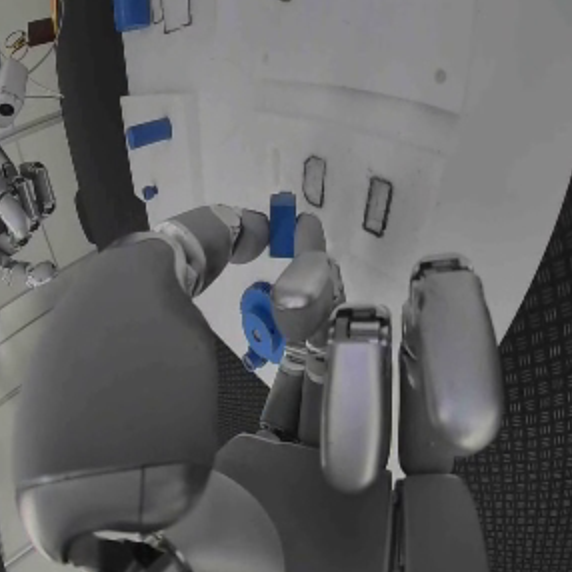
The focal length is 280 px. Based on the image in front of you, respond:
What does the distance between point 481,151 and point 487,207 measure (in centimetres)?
1.9

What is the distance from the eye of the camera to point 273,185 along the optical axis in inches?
6.45

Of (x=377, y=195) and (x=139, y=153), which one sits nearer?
(x=377, y=195)

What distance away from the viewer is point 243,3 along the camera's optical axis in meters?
0.125

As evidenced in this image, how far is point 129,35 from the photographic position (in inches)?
8.46

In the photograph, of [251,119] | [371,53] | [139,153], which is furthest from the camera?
[139,153]

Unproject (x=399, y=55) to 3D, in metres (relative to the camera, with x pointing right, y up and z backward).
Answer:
(0.048, 0.074, -0.090)

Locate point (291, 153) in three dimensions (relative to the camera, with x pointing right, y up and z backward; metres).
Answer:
(0.004, 0.060, -0.145)

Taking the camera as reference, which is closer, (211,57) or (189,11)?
(189,11)

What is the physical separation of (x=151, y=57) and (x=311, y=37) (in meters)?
0.187

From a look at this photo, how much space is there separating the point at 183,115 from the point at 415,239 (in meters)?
0.181

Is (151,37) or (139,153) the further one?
(139,153)

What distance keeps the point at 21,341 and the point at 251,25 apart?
9.048 feet

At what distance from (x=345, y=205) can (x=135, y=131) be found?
0.546 feet

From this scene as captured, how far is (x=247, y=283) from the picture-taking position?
0.768ft

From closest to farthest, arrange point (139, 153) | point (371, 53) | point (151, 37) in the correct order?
point (371, 53) < point (151, 37) < point (139, 153)

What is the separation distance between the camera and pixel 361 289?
0.160 m

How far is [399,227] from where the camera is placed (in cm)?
12.0

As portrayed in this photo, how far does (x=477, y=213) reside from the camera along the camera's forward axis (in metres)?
0.099

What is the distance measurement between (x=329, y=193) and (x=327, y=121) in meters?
0.030

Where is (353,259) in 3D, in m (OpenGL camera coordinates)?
(0.039, 0.013, -0.155)

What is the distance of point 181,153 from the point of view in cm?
20.7

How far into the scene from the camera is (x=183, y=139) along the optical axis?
198 millimetres
